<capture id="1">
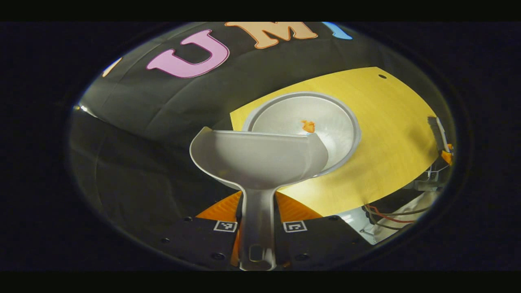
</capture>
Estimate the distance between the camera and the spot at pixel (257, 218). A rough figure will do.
104 mm
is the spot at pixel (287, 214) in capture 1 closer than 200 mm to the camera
yes
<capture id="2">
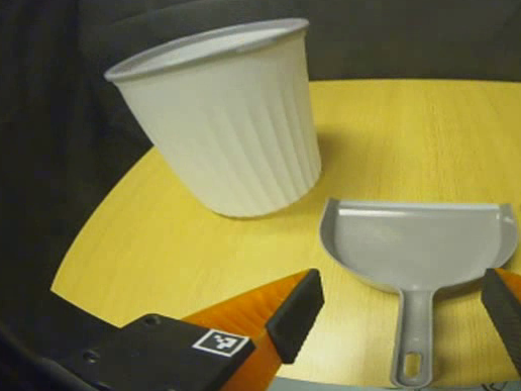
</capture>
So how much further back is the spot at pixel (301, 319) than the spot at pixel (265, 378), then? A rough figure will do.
38 mm
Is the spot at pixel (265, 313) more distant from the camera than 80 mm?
yes
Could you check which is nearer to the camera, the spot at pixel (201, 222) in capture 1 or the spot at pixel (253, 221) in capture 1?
the spot at pixel (201, 222) in capture 1
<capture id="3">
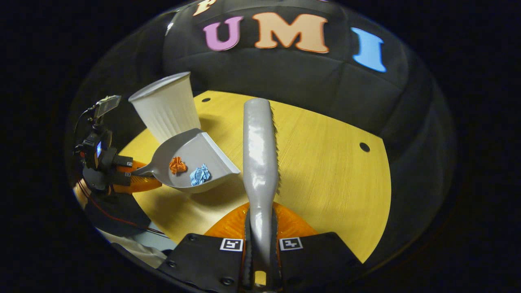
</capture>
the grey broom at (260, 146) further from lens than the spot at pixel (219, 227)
yes
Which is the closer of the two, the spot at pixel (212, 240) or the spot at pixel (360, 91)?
the spot at pixel (212, 240)
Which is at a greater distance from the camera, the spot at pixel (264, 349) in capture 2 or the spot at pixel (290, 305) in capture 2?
the spot at pixel (290, 305) in capture 2
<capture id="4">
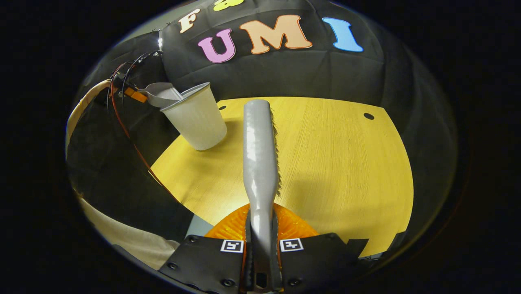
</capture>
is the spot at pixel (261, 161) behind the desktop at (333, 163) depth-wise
no
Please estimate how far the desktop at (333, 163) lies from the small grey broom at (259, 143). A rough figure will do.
274 mm
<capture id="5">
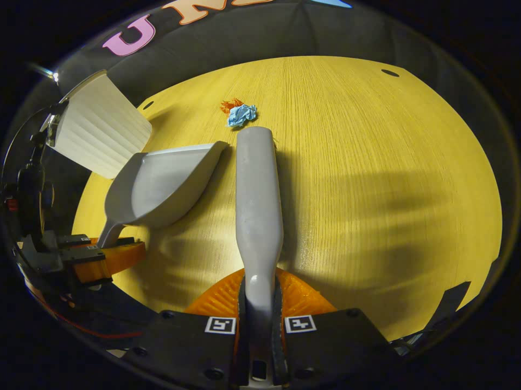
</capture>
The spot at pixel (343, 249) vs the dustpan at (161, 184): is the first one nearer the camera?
yes
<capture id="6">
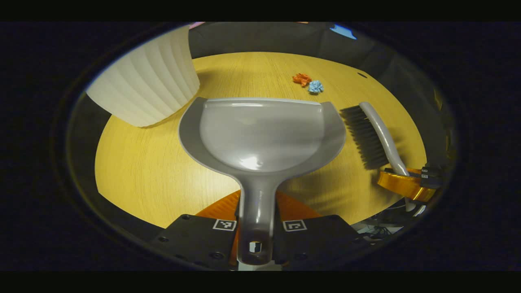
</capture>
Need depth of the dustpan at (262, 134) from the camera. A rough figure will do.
192 mm
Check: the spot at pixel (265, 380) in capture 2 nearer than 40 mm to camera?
no
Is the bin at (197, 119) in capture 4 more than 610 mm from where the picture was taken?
no
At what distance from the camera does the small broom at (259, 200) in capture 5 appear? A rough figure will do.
116 mm
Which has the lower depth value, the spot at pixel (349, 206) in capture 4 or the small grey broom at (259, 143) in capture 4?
the small grey broom at (259, 143) in capture 4
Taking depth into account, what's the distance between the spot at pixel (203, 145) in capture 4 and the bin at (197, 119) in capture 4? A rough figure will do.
122 mm
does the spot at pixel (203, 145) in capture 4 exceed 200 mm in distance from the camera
yes
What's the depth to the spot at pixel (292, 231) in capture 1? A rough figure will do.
62 mm
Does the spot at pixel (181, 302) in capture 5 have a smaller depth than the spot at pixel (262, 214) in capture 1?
no
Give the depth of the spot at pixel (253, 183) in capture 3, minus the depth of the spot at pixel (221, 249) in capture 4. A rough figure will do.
53 mm
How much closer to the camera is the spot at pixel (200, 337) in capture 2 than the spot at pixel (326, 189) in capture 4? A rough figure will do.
182 mm
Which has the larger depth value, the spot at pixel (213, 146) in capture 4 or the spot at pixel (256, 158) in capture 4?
the spot at pixel (213, 146) in capture 4
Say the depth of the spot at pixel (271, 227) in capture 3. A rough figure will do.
98 mm
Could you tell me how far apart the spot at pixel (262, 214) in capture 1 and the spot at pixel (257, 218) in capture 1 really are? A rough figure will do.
7 mm
